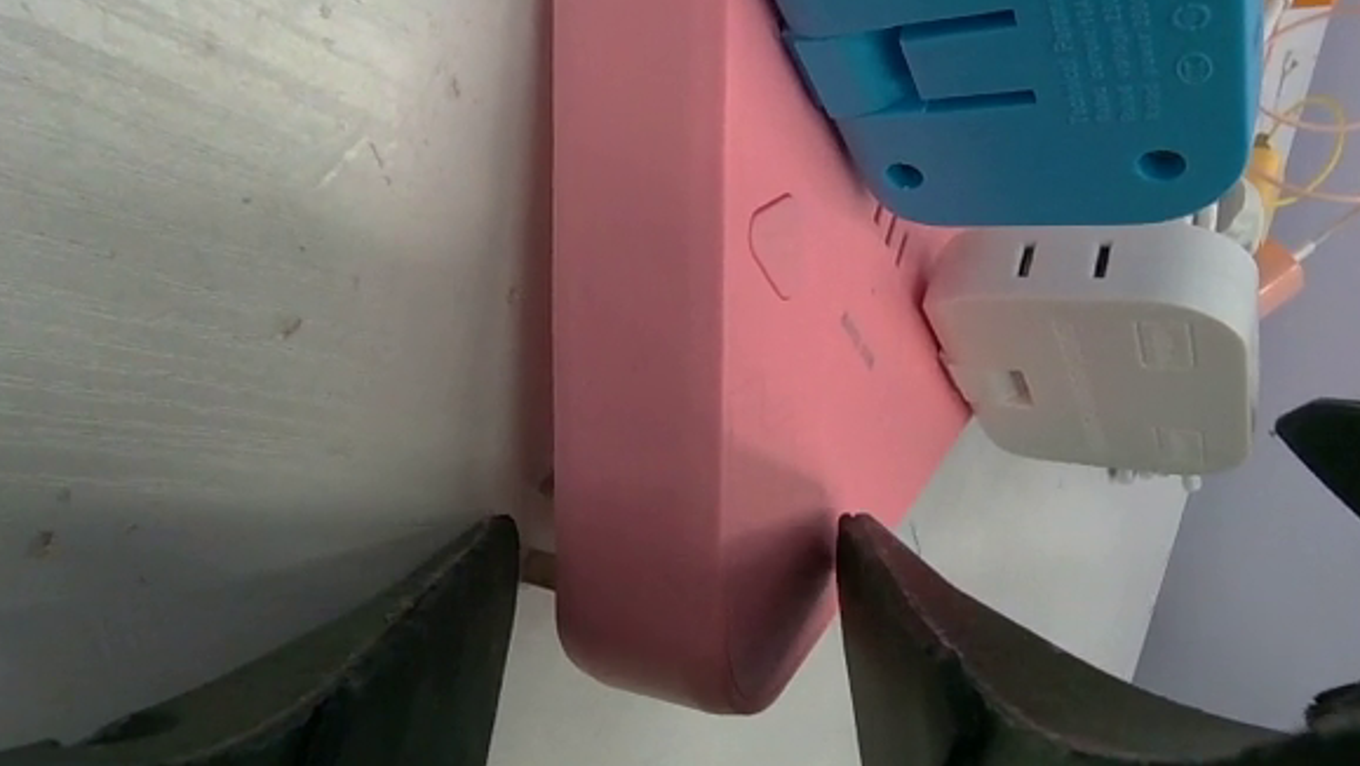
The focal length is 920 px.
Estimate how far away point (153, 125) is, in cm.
10.0
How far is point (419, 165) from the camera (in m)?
0.127
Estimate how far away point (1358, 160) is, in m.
0.660
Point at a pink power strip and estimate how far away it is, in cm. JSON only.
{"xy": [668, 283], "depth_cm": 12.0}
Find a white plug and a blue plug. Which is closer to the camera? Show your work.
White plug: at (1105, 341), depth ≈ 15.9 cm
Blue plug: at (1008, 1), depth ≈ 10.4 cm
Comparison: 10.4 < 15.9
Answer: blue plug
